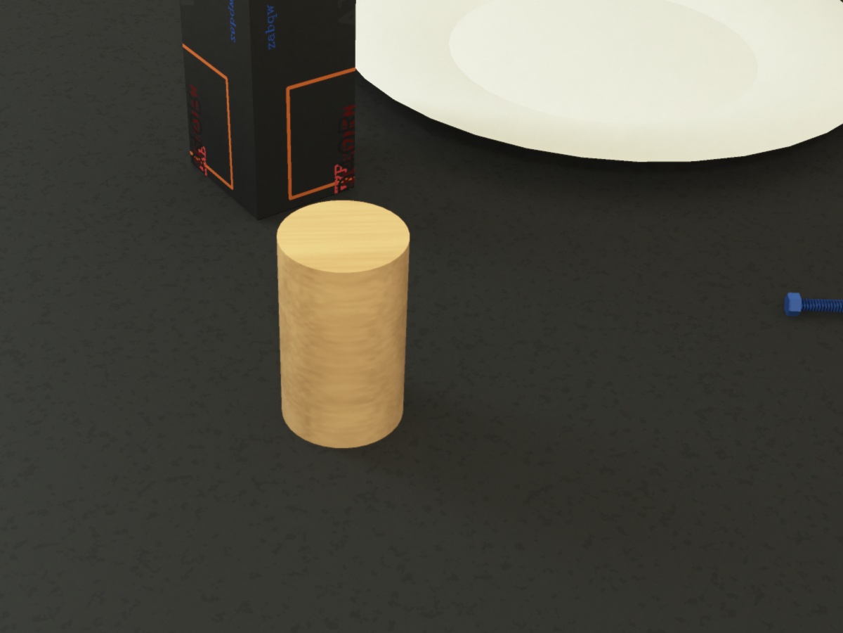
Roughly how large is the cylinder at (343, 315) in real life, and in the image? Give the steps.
Actual span ≈ 6.6 cm
Edge pixels: (343, 200), (343, 447)
Apparent span = 447 - 200 = 247 px
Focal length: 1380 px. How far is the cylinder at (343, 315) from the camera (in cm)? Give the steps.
Depth = focal length · actual span / apparent span = 1380 · 6.6 / 247 = 36.9 cm
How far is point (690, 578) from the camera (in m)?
0.34
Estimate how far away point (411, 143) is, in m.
0.50
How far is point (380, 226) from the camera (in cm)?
35.2
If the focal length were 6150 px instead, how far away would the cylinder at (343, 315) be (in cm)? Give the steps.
Depth = focal length · actual span / apparent span = 6150 · 6.6 / 247 = 164.3 cm
